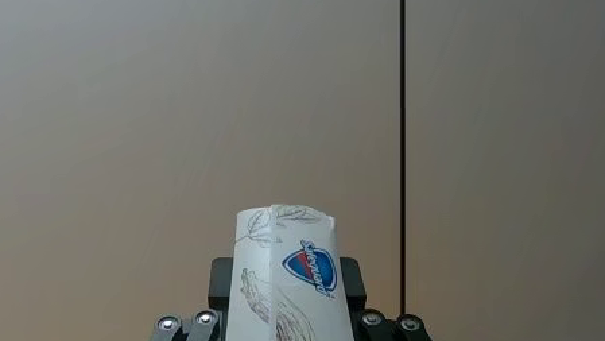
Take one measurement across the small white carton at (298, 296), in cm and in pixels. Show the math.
Physical size ≈ 3.2 cm
Opposite edges: (231, 298), (344, 295)
Size in the image = √((344 − 231)² + (298 − 295)²) = 113 px
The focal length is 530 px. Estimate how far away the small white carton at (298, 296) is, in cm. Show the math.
Distance = focal length × physical size / size in the image = 530 × 3.2 / 113 = 15.0 cm
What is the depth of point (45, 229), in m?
0.437
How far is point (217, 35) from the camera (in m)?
0.423
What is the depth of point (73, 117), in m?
0.430
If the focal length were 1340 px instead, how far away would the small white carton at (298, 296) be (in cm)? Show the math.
Distance = focal length × physical size / size in the image = 1340 × 3.2 / 113 = 37.9 cm
